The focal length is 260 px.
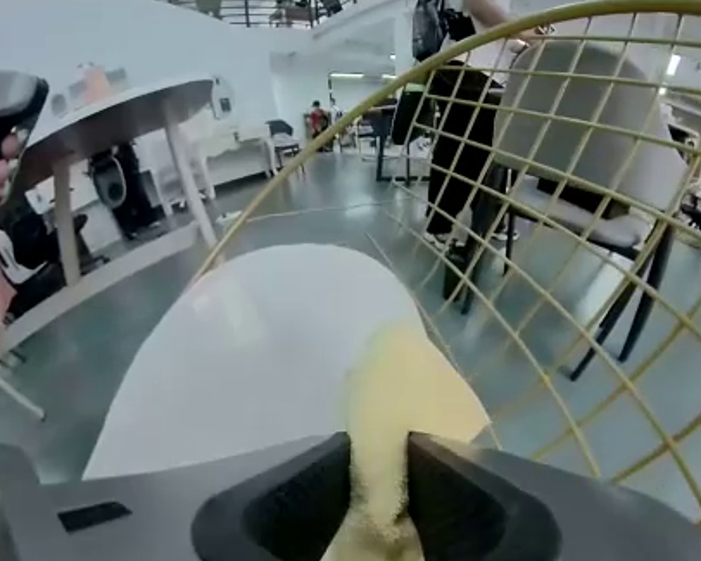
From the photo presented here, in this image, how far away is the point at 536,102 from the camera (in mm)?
371

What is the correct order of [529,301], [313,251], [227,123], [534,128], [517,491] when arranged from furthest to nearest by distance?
1. [227,123]
2. [529,301]
3. [534,128]
4. [313,251]
5. [517,491]

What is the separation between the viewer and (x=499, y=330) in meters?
0.81

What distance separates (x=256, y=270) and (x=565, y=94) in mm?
575

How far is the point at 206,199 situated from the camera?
3.21m

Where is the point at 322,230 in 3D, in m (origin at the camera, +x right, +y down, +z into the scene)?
(-0.199, -0.347, 1.795)

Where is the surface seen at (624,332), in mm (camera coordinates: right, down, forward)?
(1082, 187, 687)

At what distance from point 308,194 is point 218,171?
1571 mm

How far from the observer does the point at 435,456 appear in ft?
0.23

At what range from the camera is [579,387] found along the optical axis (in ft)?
1.86

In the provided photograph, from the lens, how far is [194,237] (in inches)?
26.08

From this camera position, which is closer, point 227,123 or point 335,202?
point 335,202

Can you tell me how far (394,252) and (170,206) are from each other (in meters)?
2.96

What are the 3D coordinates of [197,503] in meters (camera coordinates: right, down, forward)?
(-0.054, 0.072, 0.063)

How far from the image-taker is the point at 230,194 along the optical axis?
129.31 inches

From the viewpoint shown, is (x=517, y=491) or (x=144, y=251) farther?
(x=144, y=251)

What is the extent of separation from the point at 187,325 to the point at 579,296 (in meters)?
1.36

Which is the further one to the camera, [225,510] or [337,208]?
[337,208]

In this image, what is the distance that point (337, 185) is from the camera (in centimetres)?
284.3

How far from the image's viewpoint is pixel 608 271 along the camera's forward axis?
3.383 feet

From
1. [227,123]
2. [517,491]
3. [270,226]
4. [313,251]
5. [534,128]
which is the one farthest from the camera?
[227,123]

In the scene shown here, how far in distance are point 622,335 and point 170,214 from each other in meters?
4.00

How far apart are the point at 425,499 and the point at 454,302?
965mm
